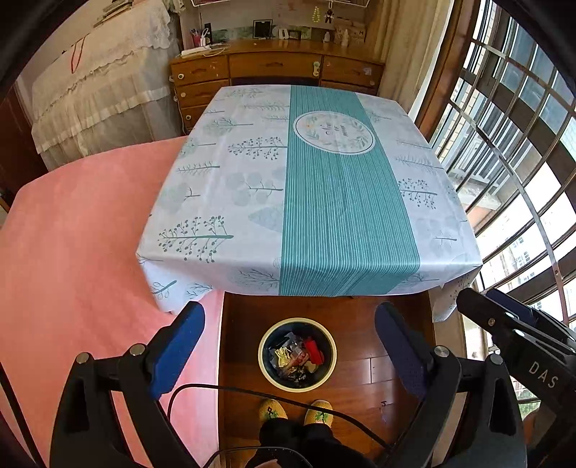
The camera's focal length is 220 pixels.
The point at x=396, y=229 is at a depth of 34.8 cm.
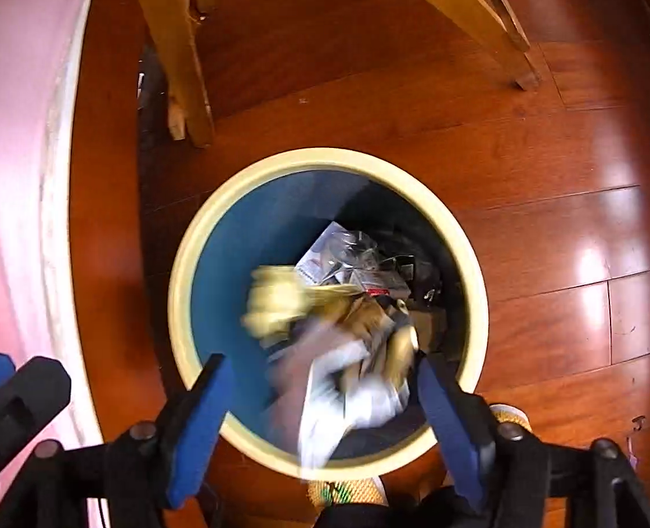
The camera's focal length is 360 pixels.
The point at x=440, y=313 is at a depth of 34.2 cm.
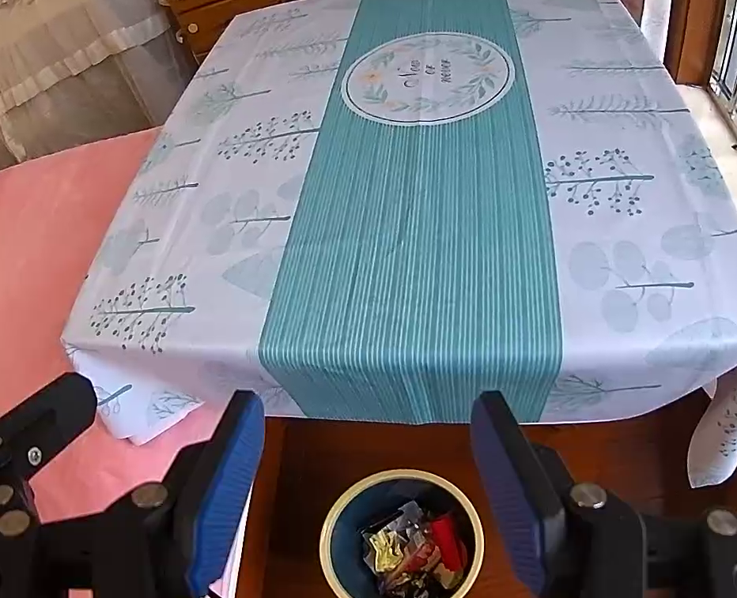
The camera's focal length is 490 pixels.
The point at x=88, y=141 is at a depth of 143.2 cm.
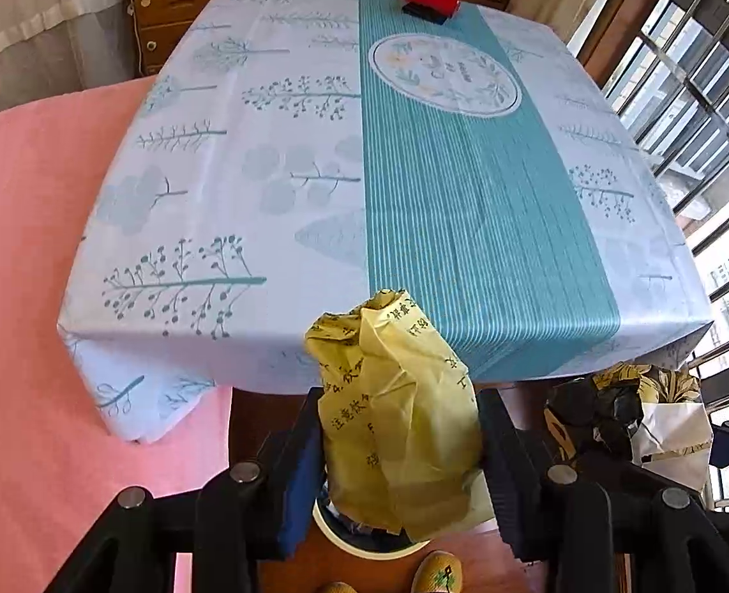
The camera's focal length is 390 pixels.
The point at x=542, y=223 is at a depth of 33.7 cm.
